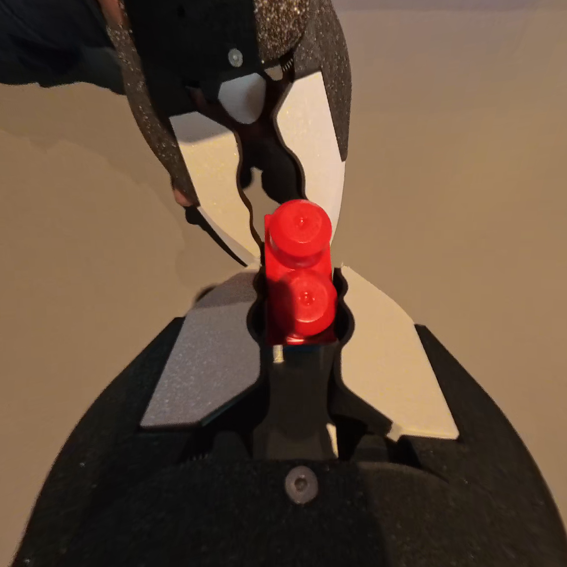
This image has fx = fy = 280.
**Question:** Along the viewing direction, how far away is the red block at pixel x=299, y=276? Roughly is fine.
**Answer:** 0.11 meters

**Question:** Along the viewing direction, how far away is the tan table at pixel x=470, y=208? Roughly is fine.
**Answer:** 0.21 meters

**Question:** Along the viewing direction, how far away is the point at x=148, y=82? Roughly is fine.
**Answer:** 0.12 meters

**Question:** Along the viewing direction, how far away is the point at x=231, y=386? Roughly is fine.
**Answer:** 0.07 meters

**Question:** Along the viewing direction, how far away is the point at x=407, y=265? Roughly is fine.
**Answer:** 0.19 meters

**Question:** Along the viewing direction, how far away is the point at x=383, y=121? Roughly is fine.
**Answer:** 0.23 meters

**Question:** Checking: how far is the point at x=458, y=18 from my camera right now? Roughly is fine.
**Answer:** 0.27 meters

